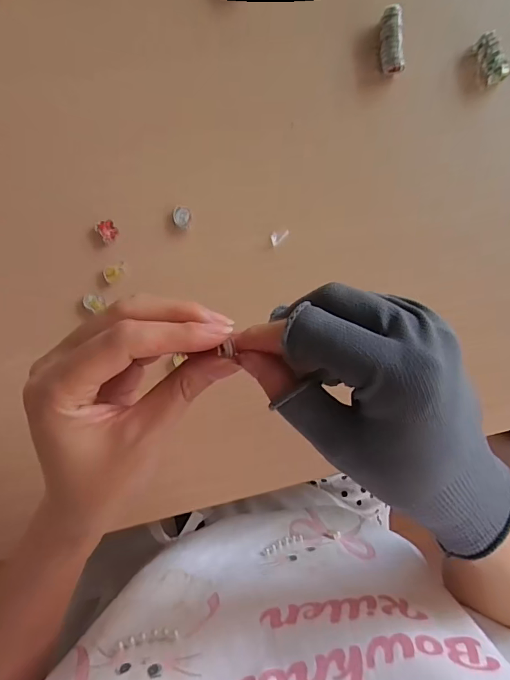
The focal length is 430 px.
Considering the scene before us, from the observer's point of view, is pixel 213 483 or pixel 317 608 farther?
pixel 213 483

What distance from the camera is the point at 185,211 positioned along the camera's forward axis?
29.5cm

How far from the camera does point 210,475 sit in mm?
297

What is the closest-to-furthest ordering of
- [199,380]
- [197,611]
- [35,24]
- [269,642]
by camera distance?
[199,380] → [269,642] → [197,611] → [35,24]

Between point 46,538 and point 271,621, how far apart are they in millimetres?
125

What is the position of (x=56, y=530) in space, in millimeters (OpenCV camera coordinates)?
(-97, 93, 211)

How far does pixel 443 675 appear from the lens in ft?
0.64

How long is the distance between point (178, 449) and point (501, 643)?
0.754ft

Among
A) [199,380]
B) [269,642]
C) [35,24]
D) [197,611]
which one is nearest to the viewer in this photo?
[199,380]

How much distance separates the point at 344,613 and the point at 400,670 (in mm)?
36

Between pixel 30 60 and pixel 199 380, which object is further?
pixel 30 60

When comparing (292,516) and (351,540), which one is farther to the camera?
(292,516)

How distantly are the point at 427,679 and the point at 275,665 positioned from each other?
7.0cm

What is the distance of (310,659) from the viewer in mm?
212

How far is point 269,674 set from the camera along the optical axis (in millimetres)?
208

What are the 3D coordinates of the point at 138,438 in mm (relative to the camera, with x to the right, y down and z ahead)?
(-53, 44, 195)

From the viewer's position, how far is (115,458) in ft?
0.63

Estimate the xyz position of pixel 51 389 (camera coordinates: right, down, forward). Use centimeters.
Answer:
(-8.3, 2.0, 17.7)

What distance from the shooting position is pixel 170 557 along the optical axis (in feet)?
0.97

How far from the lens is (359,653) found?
0.21 m

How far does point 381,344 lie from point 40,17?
1.035 feet

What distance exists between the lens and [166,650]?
8.63 inches

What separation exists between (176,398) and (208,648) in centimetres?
13.3
